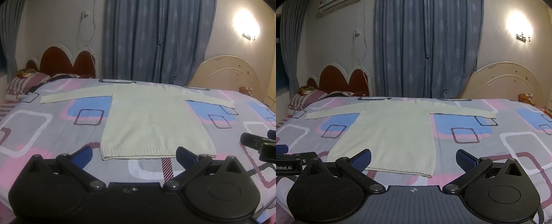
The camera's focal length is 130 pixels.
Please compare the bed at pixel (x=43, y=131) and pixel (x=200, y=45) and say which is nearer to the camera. The bed at pixel (x=43, y=131) sits closer.
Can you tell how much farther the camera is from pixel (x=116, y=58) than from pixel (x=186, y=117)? My estimate is 938 millimeters.
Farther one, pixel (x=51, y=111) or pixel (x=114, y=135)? My answer is pixel (x=51, y=111).
